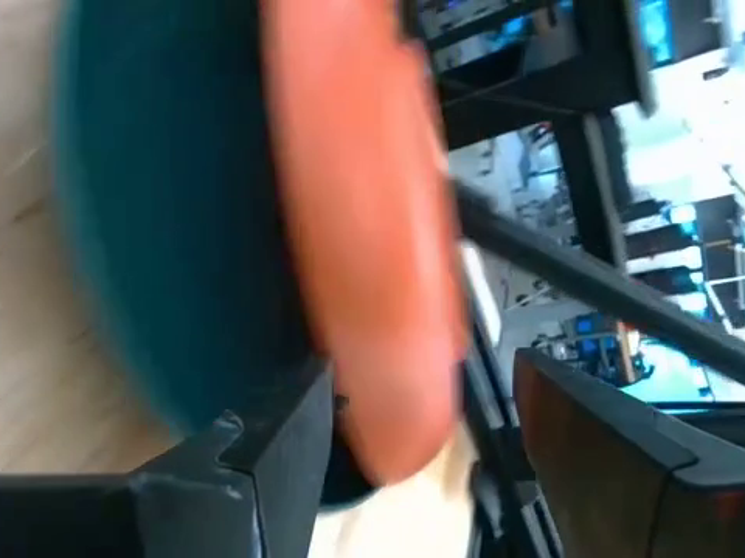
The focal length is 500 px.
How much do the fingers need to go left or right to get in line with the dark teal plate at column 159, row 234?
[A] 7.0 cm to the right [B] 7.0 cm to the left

B

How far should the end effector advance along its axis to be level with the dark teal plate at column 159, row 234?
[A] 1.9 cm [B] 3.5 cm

B

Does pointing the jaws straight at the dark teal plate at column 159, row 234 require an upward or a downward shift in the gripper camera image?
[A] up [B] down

A

